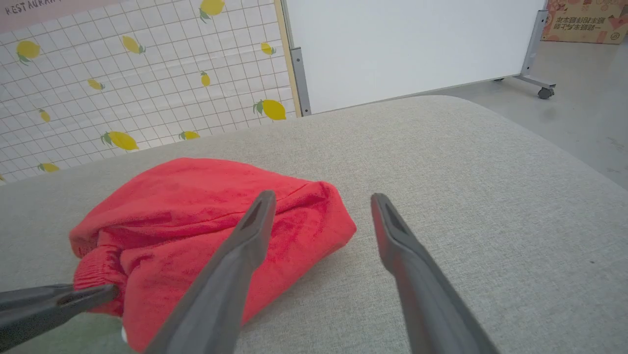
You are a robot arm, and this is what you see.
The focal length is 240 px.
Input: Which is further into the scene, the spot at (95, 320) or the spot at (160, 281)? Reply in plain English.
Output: The more distant is the spot at (95, 320).
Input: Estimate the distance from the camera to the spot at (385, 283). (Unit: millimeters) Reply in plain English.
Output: 178 millimeters or so.
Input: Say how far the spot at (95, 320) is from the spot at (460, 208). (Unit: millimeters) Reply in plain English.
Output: I'd say 326 millimeters.
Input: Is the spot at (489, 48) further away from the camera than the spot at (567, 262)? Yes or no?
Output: yes
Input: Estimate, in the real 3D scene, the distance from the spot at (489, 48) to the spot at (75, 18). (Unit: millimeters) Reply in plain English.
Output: They're about 1570 millimeters apart.
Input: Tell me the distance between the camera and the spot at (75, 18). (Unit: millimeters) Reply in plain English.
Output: About 673 millimeters.
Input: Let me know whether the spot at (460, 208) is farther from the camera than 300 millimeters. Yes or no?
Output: no
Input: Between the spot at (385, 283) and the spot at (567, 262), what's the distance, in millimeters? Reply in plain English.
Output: About 138 millimeters.
